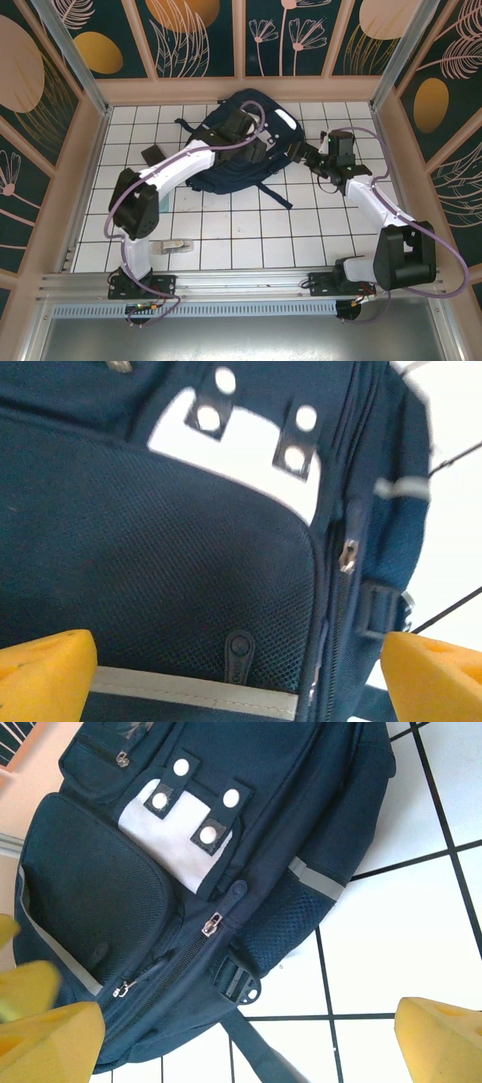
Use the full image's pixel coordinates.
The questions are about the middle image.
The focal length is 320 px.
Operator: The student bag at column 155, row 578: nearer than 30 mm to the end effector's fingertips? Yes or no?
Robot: no
